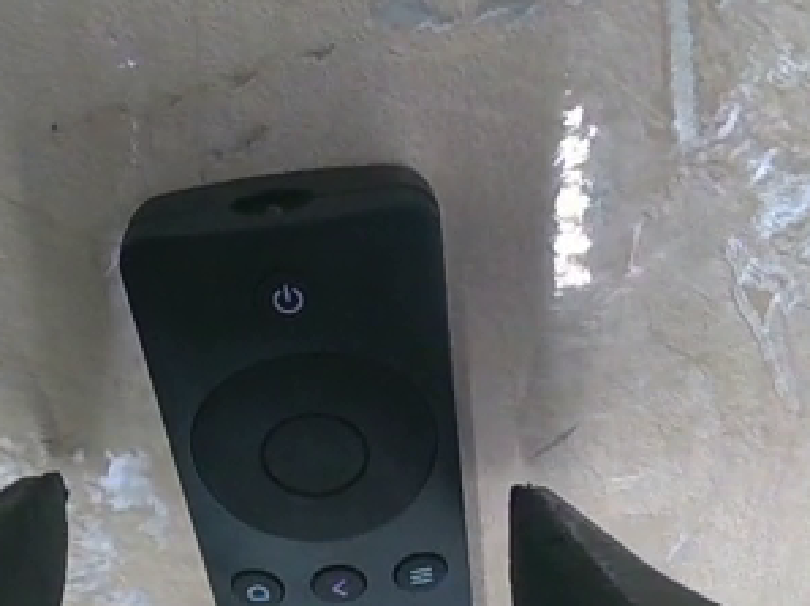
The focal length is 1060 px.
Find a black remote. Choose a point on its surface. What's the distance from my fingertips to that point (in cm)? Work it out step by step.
Where the fingertips would meet: at (282, 510), depth ~ 14.8 cm
Black remote: at (289, 311), depth ~ 12.6 cm
Ahead = object depth - fingertip depth = 12.6 - 14.8 = -2.2 cm
Right of the fingertips ~ 0.2 cm
Down from the fingertips ~ -2.7 cm
Total distance = sqrt(ahead**2 + right**2 + down**2) = sqrt((-2.2)**2 + 0.2**2 + (-2.7)**2) = 3.5 cm
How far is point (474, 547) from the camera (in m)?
0.17
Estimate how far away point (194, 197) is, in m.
0.13
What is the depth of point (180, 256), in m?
0.12
